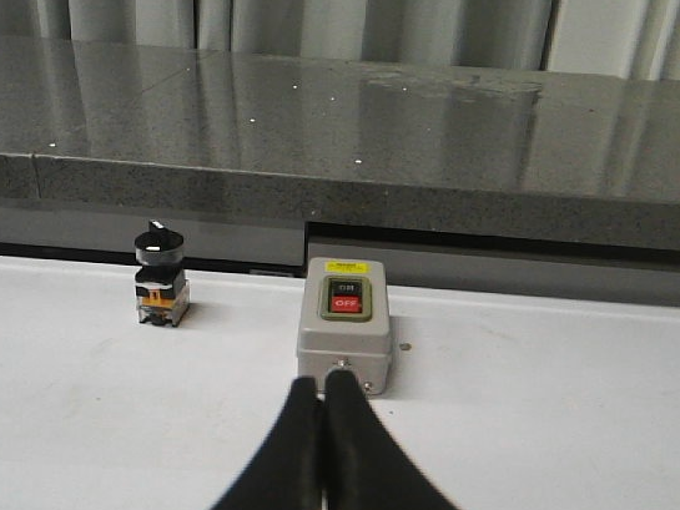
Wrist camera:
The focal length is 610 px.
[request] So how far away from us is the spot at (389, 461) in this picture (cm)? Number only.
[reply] 8.2
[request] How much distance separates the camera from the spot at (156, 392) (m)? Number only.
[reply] 0.388
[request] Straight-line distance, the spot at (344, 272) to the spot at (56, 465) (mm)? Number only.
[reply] 216
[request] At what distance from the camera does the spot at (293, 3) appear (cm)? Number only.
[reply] 107.2
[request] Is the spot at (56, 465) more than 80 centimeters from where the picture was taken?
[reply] No.
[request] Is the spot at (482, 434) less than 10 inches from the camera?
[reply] No.
